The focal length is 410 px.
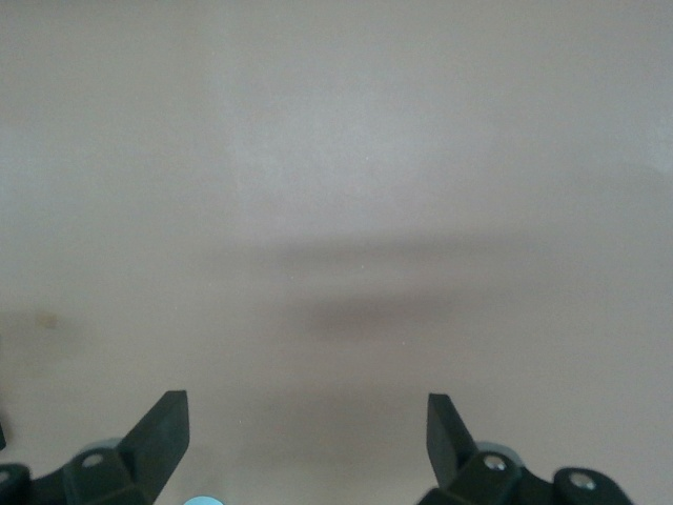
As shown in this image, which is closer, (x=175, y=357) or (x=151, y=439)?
(x=151, y=439)

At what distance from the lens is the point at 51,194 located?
0.528 meters

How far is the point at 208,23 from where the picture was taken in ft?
1.612

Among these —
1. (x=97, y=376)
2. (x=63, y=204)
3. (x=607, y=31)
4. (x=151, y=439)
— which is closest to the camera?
(x=151, y=439)

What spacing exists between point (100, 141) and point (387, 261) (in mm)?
399

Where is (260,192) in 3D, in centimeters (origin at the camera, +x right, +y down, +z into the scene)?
(-10.1, -8.0, 52.2)

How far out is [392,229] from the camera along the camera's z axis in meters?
0.525

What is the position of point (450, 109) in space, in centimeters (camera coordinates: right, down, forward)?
(13.8, -17.8, 50.1)

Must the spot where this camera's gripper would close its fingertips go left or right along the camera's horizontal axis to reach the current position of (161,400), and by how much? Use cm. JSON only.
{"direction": "left", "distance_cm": 5.1}

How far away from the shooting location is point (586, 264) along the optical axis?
20.68 inches

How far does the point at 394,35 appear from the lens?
0.489 m

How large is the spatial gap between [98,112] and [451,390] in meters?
0.590

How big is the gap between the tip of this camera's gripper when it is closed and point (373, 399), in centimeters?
42.5

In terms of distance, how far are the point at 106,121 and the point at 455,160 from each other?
444 mm

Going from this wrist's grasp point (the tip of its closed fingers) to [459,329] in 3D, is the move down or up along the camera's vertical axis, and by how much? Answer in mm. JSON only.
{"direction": "down", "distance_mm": 41}

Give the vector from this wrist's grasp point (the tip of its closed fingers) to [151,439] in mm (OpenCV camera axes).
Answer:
(-45, -5, -44)

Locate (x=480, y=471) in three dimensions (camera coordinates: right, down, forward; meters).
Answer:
(0.036, 0.055, 0.102)

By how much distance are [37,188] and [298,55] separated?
0.381 metres

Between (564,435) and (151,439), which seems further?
(564,435)

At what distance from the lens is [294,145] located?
512 mm

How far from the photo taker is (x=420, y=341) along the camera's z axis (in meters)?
0.547

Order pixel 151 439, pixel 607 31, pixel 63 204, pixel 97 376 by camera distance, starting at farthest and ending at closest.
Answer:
pixel 97 376, pixel 63 204, pixel 607 31, pixel 151 439

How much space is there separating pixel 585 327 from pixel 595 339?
0.074 feet

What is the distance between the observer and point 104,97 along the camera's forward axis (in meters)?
0.508

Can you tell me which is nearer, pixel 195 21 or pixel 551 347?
pixel 195 21

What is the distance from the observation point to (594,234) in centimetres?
51.9

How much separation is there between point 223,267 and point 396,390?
28.9cm
